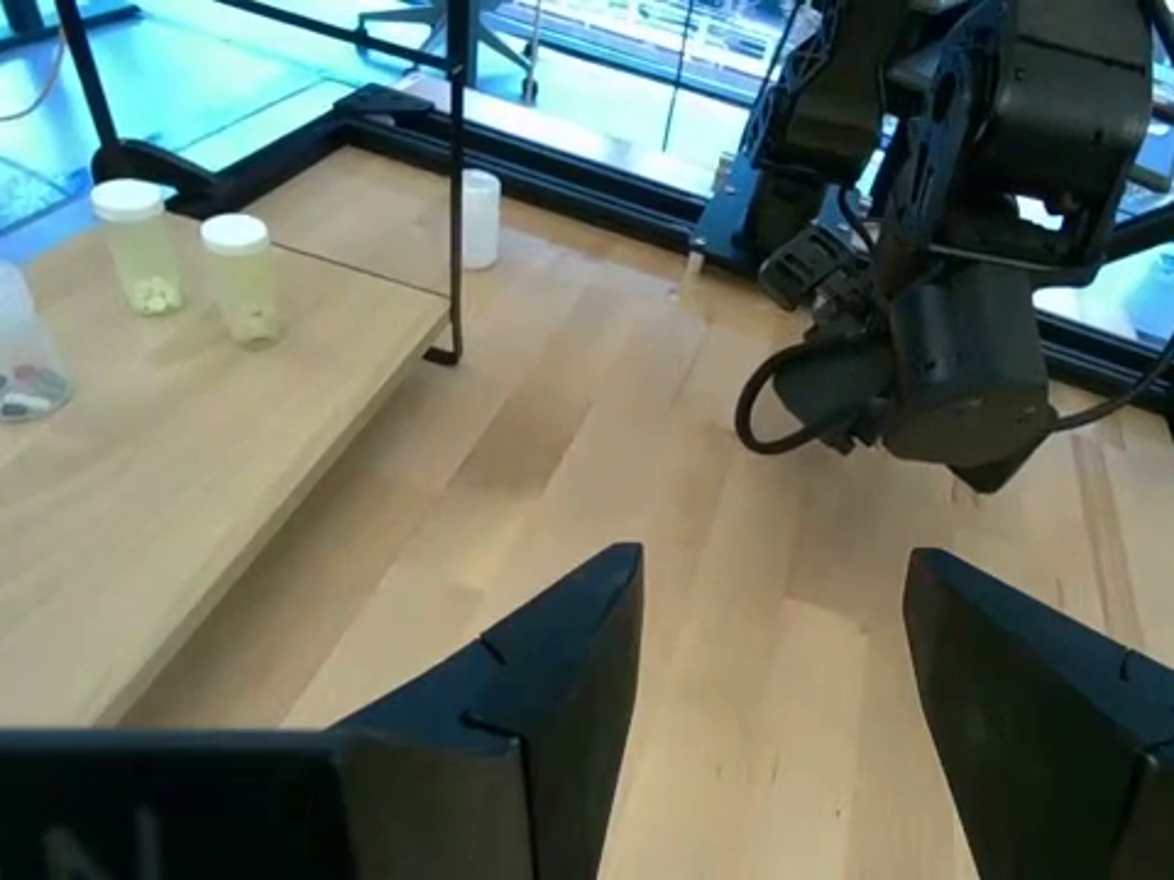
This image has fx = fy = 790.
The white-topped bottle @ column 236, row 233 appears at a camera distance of 35.6 cm.
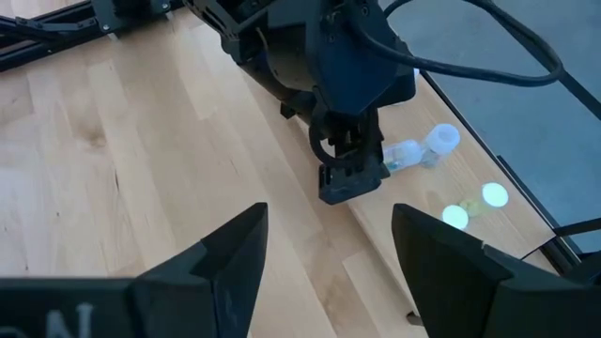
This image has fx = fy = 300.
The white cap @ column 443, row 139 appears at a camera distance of 34.7 cm.
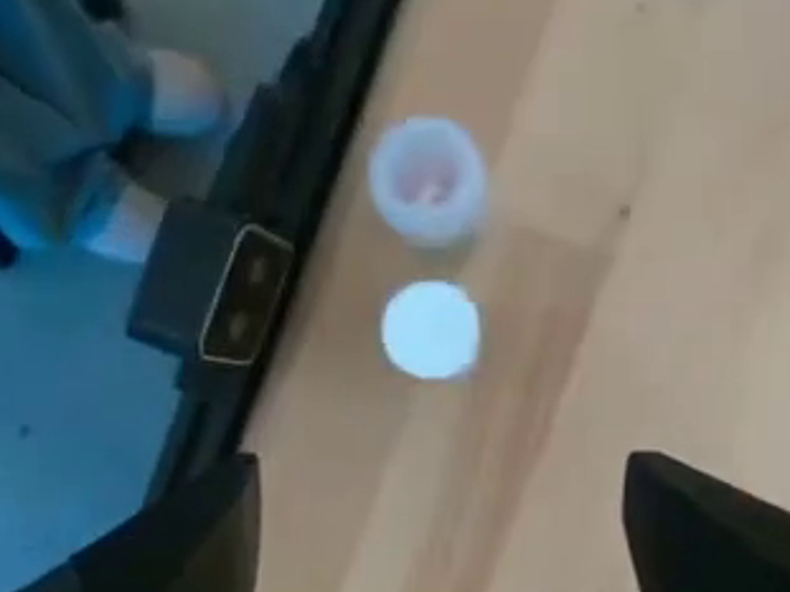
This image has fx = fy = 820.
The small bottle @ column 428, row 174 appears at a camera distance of 22.6 cm.
